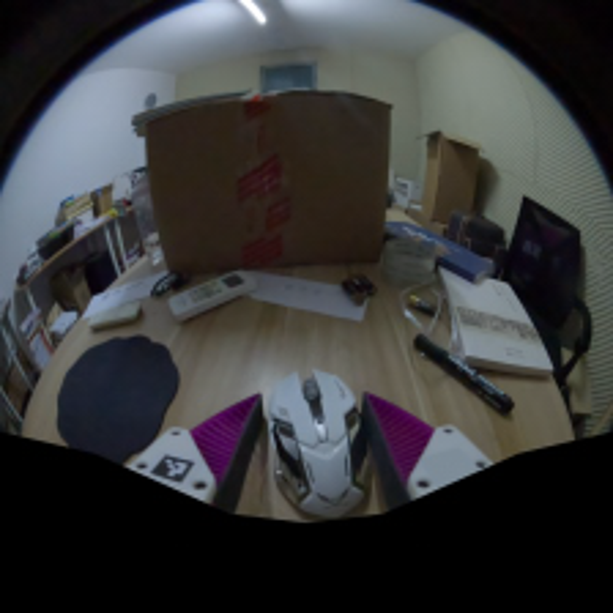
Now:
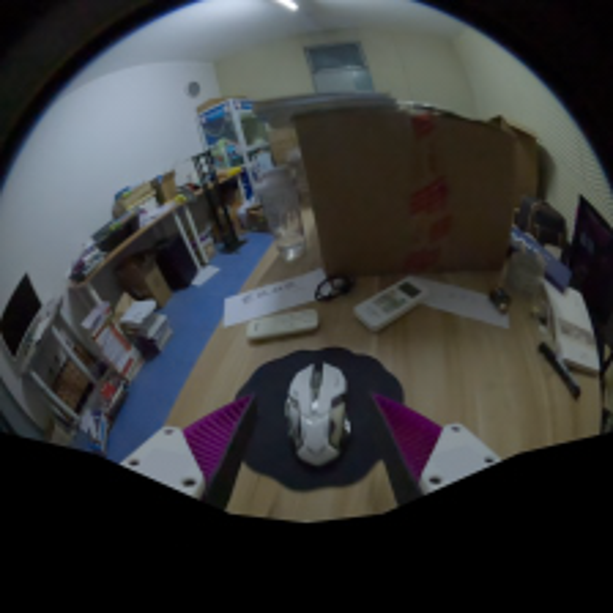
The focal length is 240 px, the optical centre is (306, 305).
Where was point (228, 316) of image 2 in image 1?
[89, 310]
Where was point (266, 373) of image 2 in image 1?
[88, 355]
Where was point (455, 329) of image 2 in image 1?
[274, 321]
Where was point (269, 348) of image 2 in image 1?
[99, 336]
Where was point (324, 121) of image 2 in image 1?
[166, 122]
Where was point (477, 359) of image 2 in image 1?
[291, 356]
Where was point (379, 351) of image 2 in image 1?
[175, 341]
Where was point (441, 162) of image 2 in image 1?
[274, 140]
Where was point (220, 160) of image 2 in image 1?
hidden
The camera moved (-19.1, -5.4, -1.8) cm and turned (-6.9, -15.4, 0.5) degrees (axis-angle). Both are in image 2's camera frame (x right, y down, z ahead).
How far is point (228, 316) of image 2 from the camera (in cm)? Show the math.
In image 1: (89, 310)
Lens distortion: too large to triangulate
Estimated depth: about 45.3 cm
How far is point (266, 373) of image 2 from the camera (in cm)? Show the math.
In image 1: (88, 355)
Lens distortion: too large to triangulate
Estimated depth: about 33.3 cm
